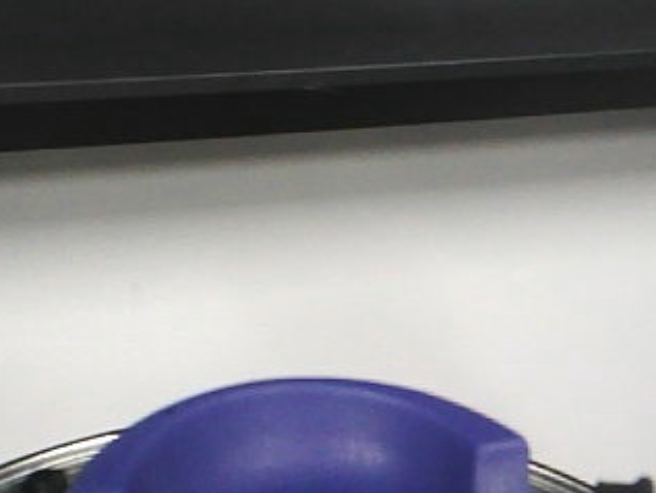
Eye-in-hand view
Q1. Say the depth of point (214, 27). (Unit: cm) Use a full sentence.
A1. The distance between the camera and point (214, 27) comes out to 33.2 centimetres.

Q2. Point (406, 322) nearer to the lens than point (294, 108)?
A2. no

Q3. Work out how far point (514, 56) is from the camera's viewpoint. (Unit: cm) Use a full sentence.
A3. The depth of point (514, 56) is 35.7 centimetres.

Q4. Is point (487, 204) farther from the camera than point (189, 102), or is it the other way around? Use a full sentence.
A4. Of point (487, 204) and point (189, 102), the one farther from the camera is point (487, 204).

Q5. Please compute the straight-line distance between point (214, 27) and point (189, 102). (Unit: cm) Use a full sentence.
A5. Measured in 3D, the distance from point (214, 27) to point (189, 102) is 2.7 centimetres.

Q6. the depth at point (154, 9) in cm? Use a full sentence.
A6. From the look of it, point (154, 9) is 32.9 centimetres from the camera.

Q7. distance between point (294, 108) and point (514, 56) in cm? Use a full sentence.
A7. Measured in 3D, the distance from point (294, 108) to point (514, 56) is 8.1 centimetres.

